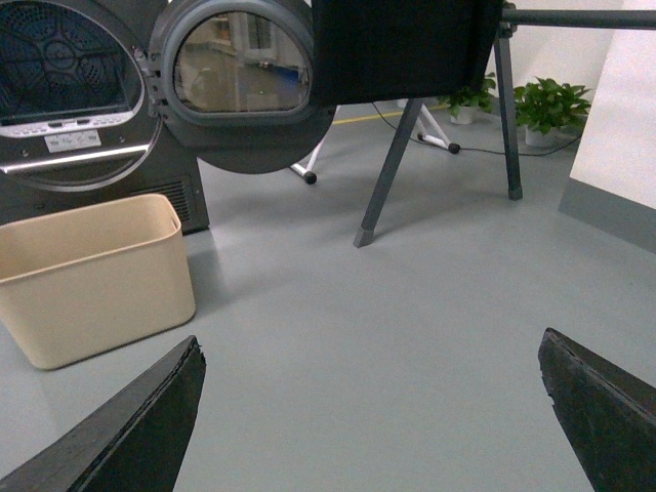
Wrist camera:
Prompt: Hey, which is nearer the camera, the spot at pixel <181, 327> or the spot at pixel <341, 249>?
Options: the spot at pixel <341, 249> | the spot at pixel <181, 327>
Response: the spot at pixel <181, 327>

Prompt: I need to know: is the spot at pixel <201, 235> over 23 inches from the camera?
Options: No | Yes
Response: Yes

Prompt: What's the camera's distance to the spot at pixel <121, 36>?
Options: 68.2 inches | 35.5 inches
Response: 35.5 inches

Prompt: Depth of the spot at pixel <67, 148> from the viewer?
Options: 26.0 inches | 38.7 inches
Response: 38.7 inches

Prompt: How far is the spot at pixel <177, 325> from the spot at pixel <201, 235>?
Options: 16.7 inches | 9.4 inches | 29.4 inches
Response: 16.7 inches

